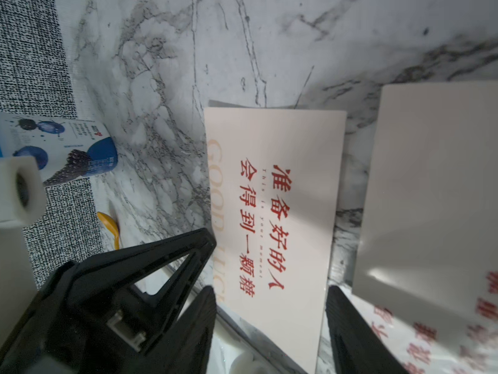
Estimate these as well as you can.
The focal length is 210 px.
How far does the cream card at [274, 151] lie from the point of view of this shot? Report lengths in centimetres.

11 centimetres

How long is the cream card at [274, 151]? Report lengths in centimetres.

14 centimetres

